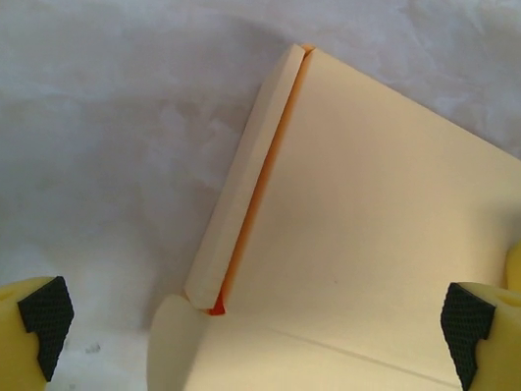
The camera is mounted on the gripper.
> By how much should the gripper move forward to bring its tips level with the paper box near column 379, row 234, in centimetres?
4.7 centimetres
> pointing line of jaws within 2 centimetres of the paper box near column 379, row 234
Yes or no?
no
